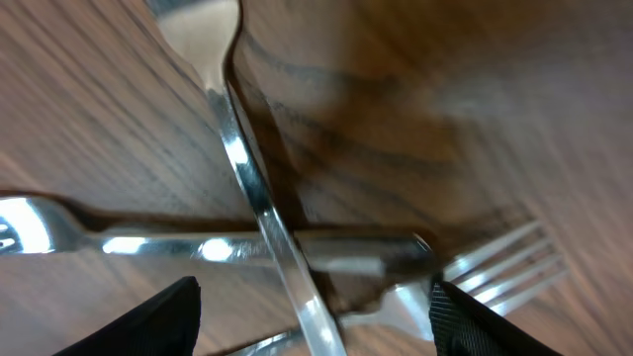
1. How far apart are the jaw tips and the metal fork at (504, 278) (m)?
0.066 m
